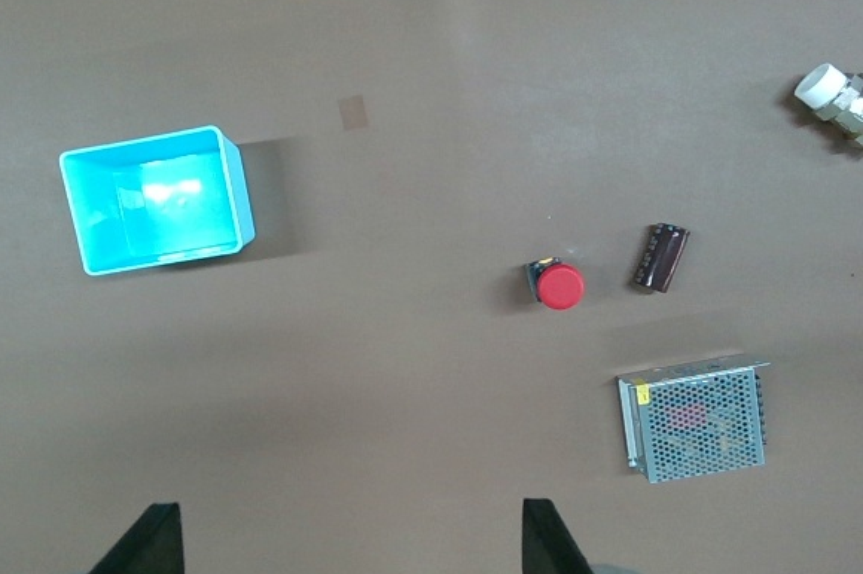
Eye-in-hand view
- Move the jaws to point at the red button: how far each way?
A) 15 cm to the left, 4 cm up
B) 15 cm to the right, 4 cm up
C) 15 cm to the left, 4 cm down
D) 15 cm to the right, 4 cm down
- B
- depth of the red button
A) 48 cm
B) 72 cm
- A
